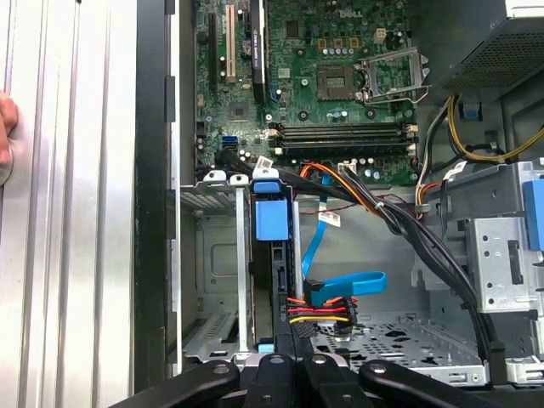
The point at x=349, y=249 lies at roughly 38.4 cm from the camera.
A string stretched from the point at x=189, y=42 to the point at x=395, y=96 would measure 23.4 cm.
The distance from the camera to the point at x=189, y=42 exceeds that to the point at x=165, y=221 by 14.7 cm.
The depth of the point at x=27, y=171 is 39.9 cm.
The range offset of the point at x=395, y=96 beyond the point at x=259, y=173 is 14.4 cm.
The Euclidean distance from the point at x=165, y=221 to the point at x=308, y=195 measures 15.3 cm.
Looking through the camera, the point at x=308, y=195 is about 32.5 cm away.
